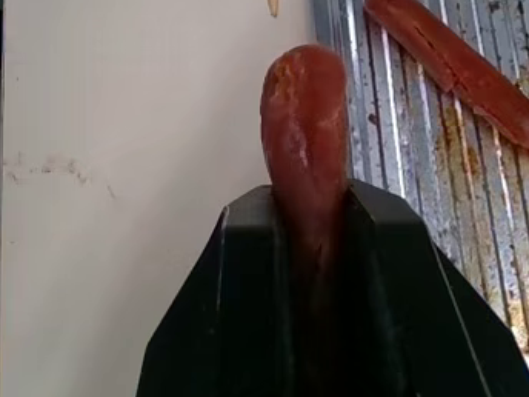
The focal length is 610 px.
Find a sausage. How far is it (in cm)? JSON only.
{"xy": [462, 73], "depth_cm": 23.0}
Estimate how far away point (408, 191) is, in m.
0.229
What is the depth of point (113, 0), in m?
0.279
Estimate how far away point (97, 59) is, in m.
0.271
